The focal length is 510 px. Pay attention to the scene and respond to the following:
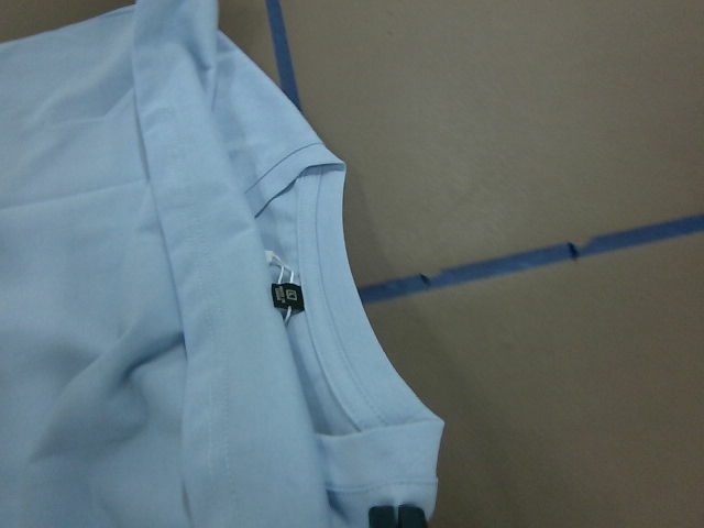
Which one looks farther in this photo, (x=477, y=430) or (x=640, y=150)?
(x=640, y=150)

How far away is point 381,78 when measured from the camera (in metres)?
0.328

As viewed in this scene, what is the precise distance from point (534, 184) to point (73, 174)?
267mm

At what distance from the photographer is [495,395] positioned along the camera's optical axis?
233 millimetres

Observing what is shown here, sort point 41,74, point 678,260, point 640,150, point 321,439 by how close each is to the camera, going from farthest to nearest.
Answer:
point 41,74
point 640,150
point 678,260
point 321,439

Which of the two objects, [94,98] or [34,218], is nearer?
[34,218]

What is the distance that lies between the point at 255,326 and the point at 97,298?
0.101 m

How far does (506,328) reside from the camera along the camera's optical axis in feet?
0.808

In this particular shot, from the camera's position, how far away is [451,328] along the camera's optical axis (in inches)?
9.78

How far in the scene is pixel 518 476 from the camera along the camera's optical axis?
0.217 meters

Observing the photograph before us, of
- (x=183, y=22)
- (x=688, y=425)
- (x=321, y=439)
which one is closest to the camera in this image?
(x=321, y=439)

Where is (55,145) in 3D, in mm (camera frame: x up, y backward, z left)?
(72, -311, 183)

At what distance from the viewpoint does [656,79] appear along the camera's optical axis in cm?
30.9

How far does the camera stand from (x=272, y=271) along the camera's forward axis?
0.809ft

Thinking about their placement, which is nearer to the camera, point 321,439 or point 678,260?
point 321,439

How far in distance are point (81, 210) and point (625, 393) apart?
29.7 cm

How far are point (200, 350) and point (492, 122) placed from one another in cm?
20.9

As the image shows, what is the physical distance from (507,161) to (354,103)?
101 millimetres

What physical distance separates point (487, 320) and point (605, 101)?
0.161 metres

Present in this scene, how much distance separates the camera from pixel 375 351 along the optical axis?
0.710 ft

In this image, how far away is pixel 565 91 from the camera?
310 millimetres

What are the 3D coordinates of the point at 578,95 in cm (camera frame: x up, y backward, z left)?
(10.1, -30.8, -13.6)

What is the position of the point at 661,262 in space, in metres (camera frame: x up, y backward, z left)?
(0.000, -0.255, -0.155)
